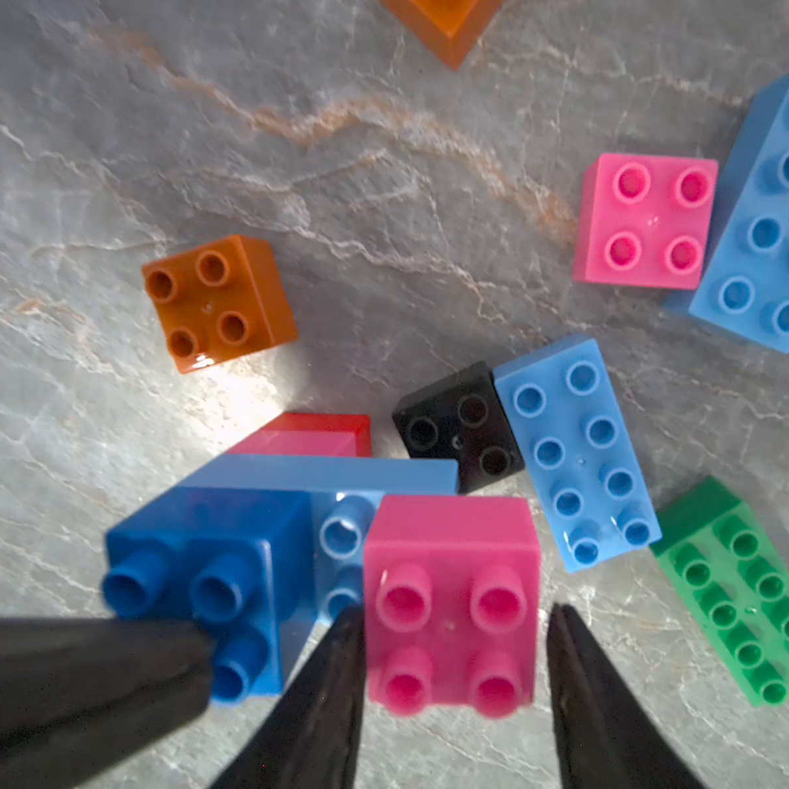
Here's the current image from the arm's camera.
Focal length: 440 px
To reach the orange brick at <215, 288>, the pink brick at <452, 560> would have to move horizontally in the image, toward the left.
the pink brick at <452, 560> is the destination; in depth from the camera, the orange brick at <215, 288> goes closer
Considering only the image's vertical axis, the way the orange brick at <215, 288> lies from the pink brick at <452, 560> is up.
